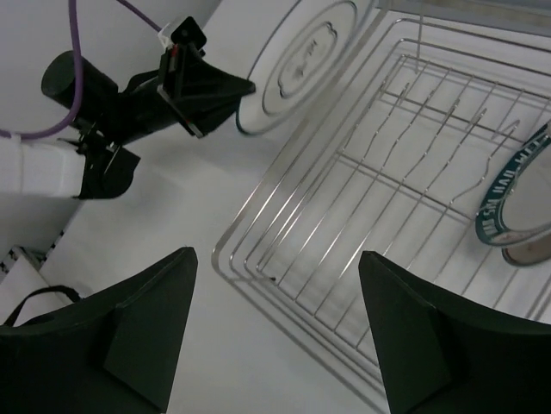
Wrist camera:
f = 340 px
The surface at x=103, y=358 — depth? Round it.
=> Roughly 7 centimeters
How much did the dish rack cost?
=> The photo can't show what the rack cost.
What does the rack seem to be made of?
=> Metal wire
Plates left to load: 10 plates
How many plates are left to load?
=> There are 10 plates left to load.
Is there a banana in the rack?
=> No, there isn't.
Could you figure out which of the surface at x=55, y=224 and the blue-rimmed plate at pixel x=521, y=216 is farther away?
=> The surface at x=55, y=224
Estimate depth: the surface at x=479, y=310. Round it.
=> Roughly 8 centimeters
